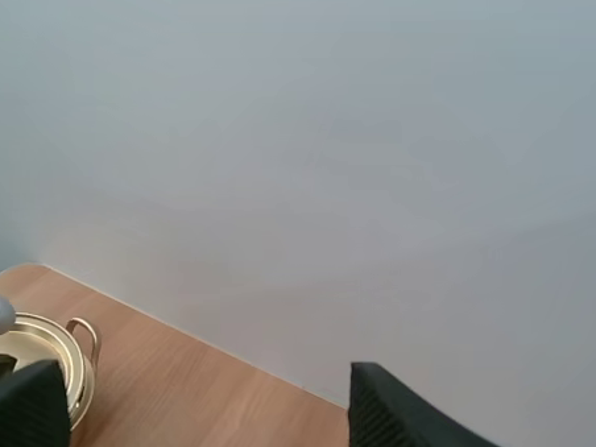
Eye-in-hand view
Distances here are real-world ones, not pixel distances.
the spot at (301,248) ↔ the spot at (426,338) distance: 146 mm
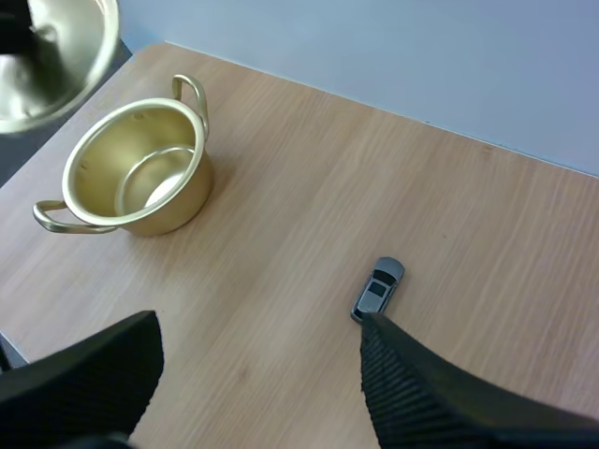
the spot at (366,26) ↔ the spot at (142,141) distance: 290 mm
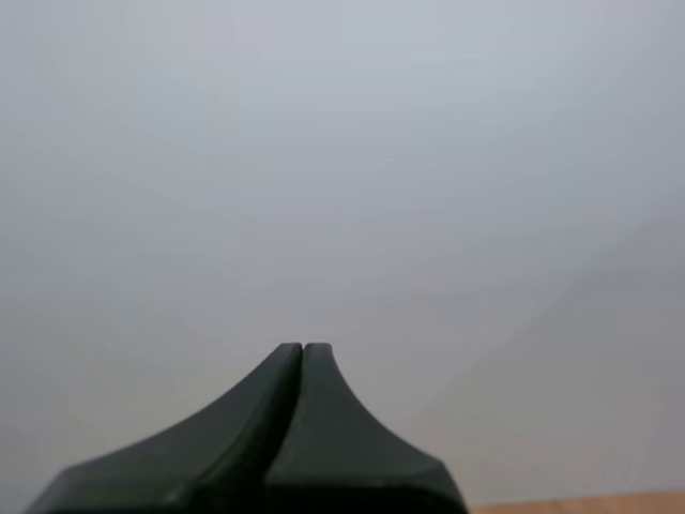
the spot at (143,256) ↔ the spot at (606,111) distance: 464 mm
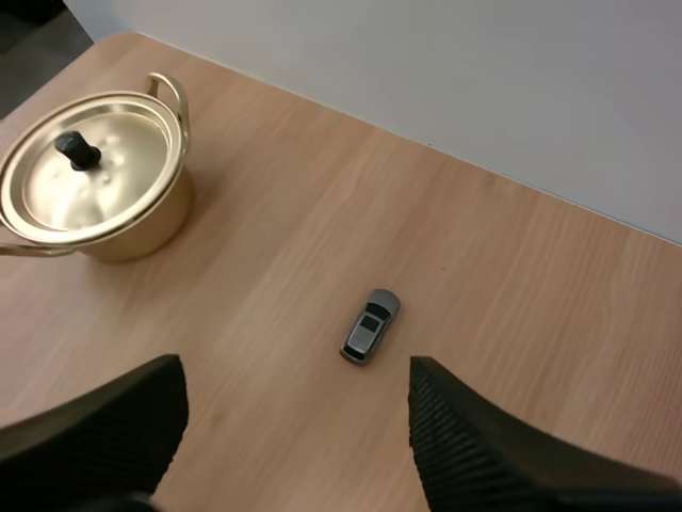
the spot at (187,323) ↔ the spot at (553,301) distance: 317 mm
